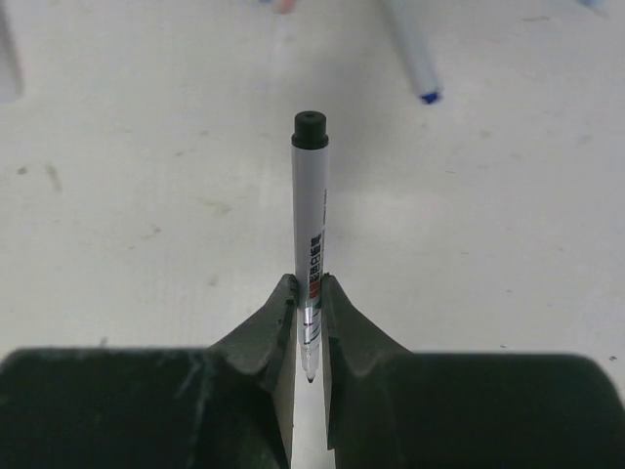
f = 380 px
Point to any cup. I can't tell, because I don't see any cup.
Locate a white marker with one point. (311, 215)
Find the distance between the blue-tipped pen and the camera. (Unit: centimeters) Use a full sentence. The blue-tipped pen sits 15 cm from the camera.
